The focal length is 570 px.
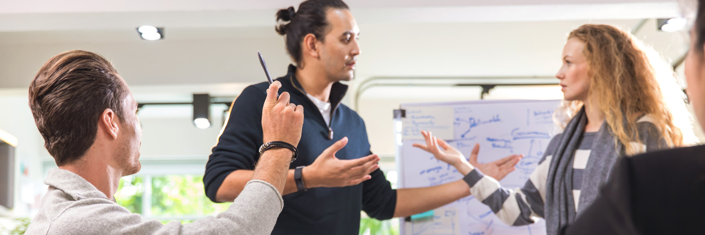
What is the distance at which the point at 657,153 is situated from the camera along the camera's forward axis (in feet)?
1.90

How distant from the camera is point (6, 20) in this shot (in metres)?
2.92

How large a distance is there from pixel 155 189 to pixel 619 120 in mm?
6194

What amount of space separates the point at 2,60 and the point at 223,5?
2314mm

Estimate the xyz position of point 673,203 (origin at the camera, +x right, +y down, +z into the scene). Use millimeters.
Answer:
(313, 84, 559)

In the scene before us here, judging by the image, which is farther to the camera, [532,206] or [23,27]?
[23,27]

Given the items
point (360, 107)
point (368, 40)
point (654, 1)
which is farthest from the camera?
point (360, 107)

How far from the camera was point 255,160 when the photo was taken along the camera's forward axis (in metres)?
1.83

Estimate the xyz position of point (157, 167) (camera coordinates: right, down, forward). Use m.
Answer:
(-2.34, 0.60, 6.88)

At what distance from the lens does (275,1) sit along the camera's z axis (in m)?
2.92

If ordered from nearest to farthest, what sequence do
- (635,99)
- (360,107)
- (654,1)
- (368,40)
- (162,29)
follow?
(635,99)
(654,1)
(162,29)
(368,40)
(360,107)

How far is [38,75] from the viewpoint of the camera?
45.1 inches

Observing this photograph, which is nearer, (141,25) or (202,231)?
(202,231)

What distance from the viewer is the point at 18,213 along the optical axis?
17.6 feet

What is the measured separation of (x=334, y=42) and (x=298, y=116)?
0.96 metres

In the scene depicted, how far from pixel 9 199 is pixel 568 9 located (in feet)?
13.1

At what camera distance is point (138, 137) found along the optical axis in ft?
4.26

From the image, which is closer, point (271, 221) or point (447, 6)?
point (271, 221)

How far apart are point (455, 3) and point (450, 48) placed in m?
1.85

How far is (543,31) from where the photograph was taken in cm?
432

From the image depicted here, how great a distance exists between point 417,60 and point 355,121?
116 inches

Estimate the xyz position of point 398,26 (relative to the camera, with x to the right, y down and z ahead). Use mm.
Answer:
(333, -660, 4172)

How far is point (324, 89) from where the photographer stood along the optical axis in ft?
6.97
